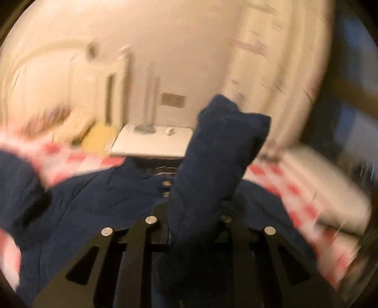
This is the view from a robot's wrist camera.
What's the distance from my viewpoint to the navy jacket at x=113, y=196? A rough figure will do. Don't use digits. twenty-five centimetres
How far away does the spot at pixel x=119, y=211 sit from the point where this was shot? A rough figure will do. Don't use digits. twenty-three centimetres
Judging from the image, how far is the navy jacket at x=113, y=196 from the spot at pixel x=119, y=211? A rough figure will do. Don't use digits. three centimetres
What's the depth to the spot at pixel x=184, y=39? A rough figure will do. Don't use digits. seventy-six centimetres
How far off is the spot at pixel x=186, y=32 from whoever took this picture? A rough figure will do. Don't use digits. seventy-three centimetres
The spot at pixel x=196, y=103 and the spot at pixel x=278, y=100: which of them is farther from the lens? the spot at pixel x=196, y=103
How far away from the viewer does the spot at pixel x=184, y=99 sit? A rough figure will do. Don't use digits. one hundred centimetres
